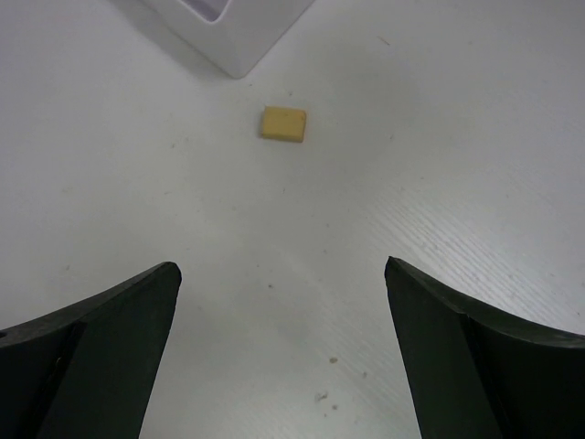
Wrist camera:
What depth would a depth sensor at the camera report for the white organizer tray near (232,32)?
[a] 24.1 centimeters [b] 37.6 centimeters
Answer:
[a]
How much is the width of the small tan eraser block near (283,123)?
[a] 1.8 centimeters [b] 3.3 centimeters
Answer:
[b]
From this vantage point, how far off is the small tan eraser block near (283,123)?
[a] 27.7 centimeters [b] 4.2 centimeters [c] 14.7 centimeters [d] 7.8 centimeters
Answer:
[a]
